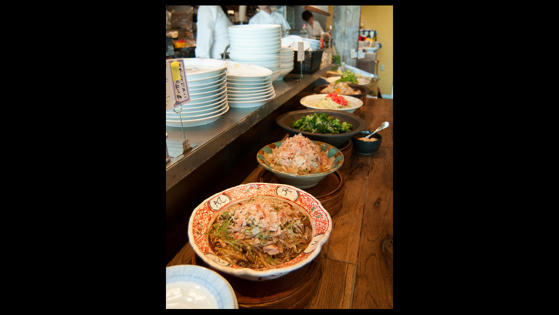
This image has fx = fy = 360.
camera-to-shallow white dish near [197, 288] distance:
60 cm.
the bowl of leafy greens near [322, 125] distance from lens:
139 cm.
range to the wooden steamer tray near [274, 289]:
75 cm.
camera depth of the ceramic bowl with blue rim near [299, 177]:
103 cm.
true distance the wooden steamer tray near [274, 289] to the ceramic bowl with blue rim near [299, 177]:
36 cm.
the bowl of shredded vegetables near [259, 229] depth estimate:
79 cm.
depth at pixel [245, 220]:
81 cm.
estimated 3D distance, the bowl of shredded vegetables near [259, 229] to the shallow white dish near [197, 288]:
22 cm.
